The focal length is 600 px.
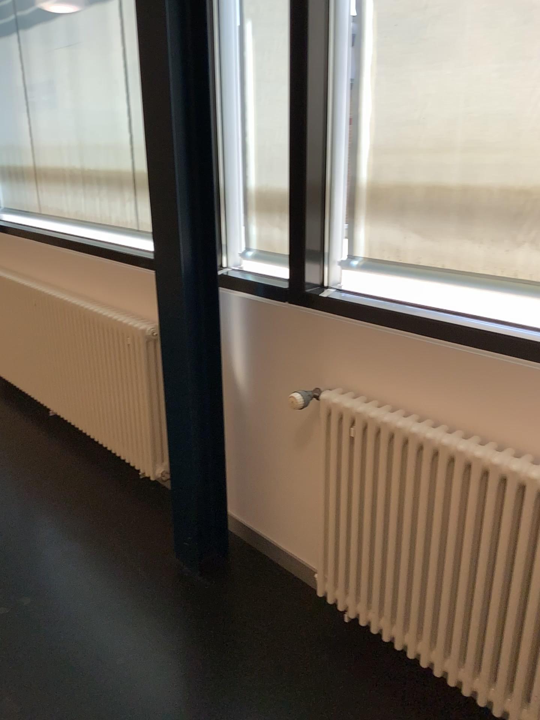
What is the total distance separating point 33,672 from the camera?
1.90 m

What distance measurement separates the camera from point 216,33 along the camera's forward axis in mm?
1810

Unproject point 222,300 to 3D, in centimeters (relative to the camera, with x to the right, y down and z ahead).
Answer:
(-16, -18, 212)

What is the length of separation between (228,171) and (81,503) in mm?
1716

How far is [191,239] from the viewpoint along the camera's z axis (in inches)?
78.9

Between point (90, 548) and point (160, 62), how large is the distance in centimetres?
187

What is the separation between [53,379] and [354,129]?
258 centimetres

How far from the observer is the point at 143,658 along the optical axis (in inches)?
76.8

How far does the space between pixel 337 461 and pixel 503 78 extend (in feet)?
3.93

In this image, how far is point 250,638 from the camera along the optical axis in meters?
2.03

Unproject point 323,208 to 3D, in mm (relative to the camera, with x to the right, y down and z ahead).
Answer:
(175, -461, 1922)

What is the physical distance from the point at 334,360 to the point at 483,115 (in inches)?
32.8

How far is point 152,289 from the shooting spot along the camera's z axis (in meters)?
2.77

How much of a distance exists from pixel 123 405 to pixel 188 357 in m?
1.00

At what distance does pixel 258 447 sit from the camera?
7.89 feet

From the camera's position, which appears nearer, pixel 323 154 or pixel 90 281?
pixel 323 154

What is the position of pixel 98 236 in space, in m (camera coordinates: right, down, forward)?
(-0.90, -0.61, 3.18)

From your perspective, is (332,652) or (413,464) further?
(332,652)

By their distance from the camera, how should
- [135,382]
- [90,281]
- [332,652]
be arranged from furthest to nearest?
[90,281]
[135,382]
[332,652]

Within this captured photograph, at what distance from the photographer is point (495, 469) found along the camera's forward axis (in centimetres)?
147

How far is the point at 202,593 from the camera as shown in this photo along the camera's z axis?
7.31 feet

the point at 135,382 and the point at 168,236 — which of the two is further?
the point at 135,382

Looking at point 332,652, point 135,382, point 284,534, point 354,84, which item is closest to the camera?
point 354,84
